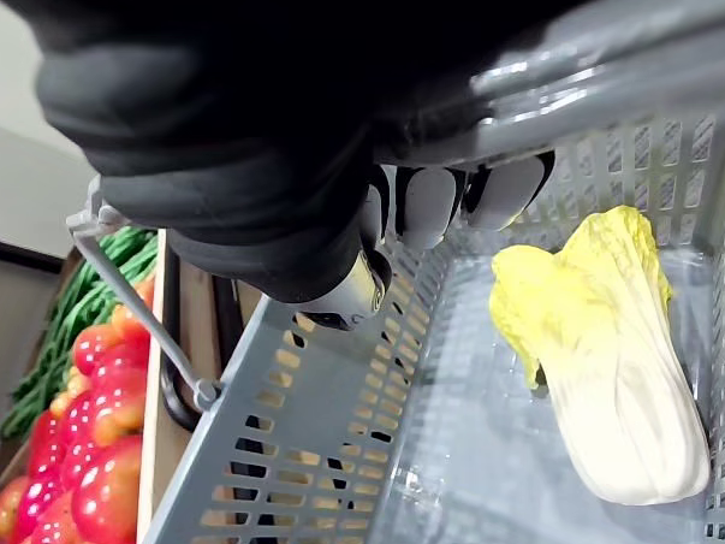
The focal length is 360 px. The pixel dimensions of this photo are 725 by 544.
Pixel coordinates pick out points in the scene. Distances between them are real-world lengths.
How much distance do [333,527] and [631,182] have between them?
0.320 m

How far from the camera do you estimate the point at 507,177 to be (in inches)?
3.83

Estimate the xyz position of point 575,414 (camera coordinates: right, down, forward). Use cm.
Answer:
(12.6, 8.5, 21.4)

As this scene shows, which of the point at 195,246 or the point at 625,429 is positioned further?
the point at 625,429

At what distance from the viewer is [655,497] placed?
0.188m

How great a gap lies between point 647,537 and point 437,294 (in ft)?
0.726

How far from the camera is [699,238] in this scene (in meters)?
0.261

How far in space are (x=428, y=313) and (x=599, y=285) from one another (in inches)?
5.65

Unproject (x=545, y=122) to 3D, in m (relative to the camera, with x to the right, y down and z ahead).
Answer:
(0.032, -0.026, 0.066)

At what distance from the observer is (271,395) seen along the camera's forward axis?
223 millimetres

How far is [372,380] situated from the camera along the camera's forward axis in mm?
299

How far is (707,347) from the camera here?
0.786 ft

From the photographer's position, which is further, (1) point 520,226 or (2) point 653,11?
(1) point 520,226

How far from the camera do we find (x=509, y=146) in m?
0.069

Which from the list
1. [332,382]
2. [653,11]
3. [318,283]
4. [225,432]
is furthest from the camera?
[332,382]

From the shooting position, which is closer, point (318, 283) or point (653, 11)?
point (653, 11)

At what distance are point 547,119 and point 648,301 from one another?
8.41 inches

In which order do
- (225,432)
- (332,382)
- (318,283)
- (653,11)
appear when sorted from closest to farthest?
(653,11)
(318,283)
(225,432)
(332,382)

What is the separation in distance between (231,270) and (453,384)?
291 mm

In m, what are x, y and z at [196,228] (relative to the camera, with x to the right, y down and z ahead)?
(-0.028, -0.008, 0.062)

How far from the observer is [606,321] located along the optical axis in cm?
22.3

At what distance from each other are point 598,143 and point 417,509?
0.290 m

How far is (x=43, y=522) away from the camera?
300 millimetres
